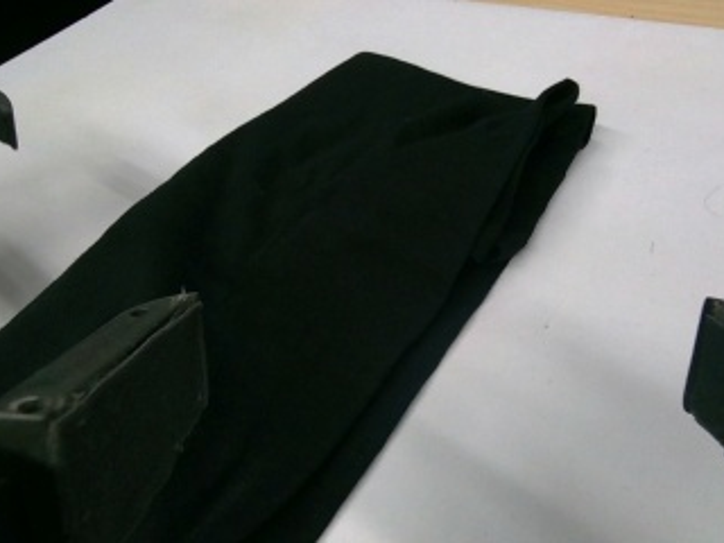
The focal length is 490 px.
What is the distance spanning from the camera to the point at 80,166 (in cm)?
36.0

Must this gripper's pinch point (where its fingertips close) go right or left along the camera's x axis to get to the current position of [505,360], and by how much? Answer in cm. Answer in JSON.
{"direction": "right", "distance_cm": 4.0}

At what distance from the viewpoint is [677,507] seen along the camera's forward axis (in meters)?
0.143

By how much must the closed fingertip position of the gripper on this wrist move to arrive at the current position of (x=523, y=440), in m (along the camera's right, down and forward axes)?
(0.040, 0.053, 0.057)

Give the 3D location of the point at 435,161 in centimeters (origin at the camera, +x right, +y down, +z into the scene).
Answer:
(3.7, -5.4, 24.1)

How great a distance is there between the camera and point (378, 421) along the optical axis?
0.605ft

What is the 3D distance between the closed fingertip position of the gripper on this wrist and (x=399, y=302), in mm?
102

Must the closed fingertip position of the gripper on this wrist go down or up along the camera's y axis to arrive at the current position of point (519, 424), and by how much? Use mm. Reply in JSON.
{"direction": "down", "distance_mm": 48}

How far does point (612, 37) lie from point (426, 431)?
0.926ft

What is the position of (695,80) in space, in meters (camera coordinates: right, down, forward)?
(0.188, -0.108, 0.262)

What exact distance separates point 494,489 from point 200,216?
7.87 inches

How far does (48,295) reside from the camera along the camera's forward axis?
0.884ft

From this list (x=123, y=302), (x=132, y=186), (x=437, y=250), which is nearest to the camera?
(x=437, y=250)

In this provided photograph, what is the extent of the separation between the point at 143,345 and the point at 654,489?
157mm

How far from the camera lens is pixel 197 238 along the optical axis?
0.876ft

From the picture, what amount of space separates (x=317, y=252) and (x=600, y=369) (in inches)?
5.40

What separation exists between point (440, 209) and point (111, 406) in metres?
0.185

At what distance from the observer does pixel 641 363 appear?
6.84 inches

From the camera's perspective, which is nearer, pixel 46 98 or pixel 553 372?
pixel 553 372

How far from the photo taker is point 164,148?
34.7cm

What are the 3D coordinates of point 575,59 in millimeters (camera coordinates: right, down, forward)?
(135, -134, 301)

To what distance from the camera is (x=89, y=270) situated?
0.893 feet

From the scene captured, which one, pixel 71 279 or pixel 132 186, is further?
pixel 132 186

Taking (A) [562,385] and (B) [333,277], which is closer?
(A) [562,385]

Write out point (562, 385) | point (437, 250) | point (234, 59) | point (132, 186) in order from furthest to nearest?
point (234, 59) > point (132, 186) > point (437, 250) > point (562, 385)

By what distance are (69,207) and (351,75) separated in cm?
20.3

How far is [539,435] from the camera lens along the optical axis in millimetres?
168
